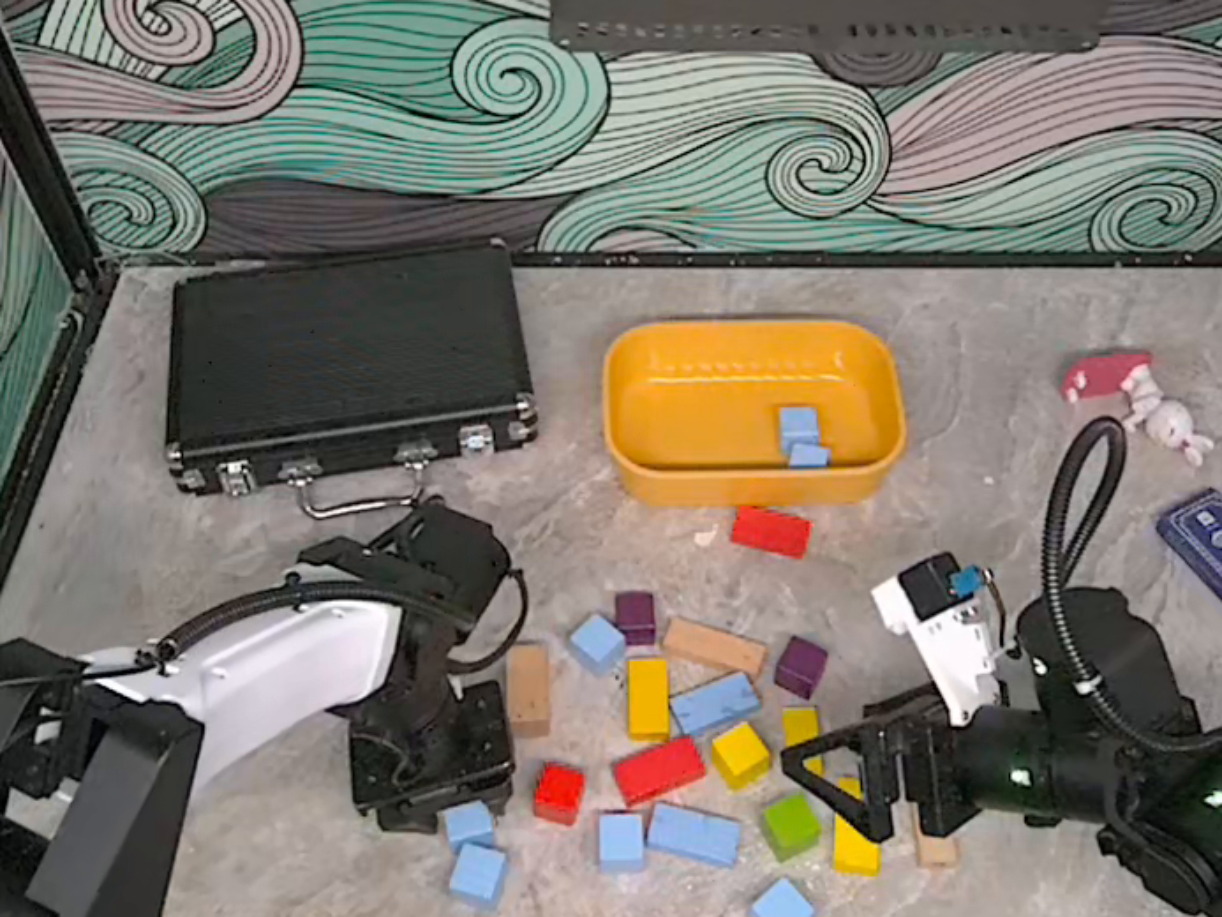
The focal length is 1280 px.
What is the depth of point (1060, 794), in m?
0.676
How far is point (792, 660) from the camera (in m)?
0.946
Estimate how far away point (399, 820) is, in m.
0.809
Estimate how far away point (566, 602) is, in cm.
100.1
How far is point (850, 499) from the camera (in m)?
1.057
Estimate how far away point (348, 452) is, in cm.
103.6
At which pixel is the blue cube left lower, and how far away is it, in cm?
(478, 873), 84.0 cm
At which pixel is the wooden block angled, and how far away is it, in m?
(683, 637), 0.976 m
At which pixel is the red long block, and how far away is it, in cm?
(672, 764), 91.1 cm
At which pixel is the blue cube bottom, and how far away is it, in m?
(782, 916), 0.824 m
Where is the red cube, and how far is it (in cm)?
(558, 792), 88.3 cm
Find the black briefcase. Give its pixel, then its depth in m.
(245, 367), 1.068 m
